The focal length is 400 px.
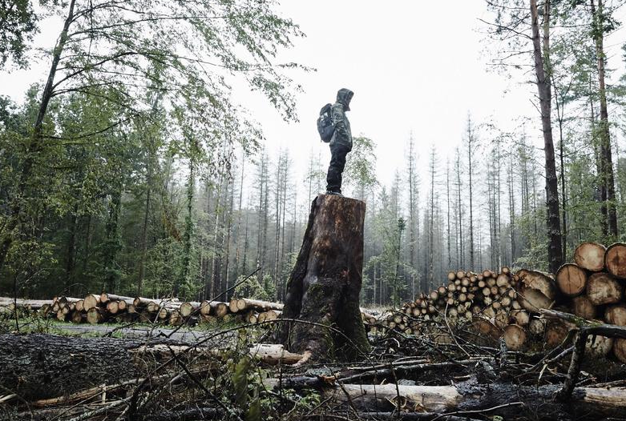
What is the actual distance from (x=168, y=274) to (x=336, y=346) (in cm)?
1952

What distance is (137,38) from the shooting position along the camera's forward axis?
801cm

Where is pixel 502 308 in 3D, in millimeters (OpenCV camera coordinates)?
(3420, 1758, 6945)

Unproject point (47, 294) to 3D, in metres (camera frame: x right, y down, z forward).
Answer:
(-13.19, 4.19, 21.74)

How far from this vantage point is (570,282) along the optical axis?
487 centimetres

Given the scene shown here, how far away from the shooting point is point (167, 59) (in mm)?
7966

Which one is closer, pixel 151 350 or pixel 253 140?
pixel 151 350

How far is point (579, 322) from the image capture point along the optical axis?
2.50 metres

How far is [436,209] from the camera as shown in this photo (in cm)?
4422

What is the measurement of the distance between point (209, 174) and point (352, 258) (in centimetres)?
422

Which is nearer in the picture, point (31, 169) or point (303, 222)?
point (31, 169)

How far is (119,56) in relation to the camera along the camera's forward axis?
7.87 meters

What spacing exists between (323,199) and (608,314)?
3.76 meters

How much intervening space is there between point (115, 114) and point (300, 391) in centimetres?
718

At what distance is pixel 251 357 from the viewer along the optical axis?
2.29 meters

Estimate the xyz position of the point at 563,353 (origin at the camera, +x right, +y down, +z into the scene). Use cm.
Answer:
(193, 110, 294)

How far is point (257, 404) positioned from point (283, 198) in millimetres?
40897

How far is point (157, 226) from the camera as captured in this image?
914 inches

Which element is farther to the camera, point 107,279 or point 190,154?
point 107,279

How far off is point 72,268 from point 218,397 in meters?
23.1

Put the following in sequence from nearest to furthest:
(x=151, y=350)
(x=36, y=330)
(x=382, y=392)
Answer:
(x=151, y=350)
(x=382, y=392)
(x=36, y=330)

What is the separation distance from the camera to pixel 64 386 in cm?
346

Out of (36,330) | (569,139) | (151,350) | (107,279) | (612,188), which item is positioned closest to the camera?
(151,350)
